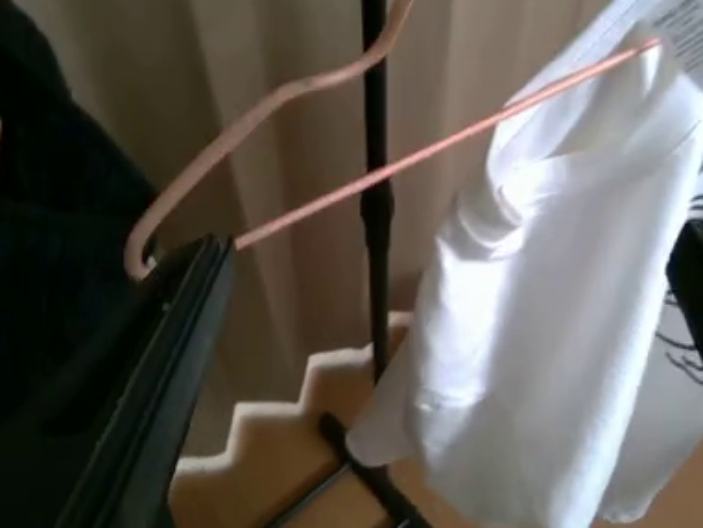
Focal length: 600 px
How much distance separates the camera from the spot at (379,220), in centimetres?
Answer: 59.4 cm
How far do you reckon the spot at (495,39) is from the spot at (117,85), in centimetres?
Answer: 53.2 cm
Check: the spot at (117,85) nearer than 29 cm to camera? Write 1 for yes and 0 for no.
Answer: 0
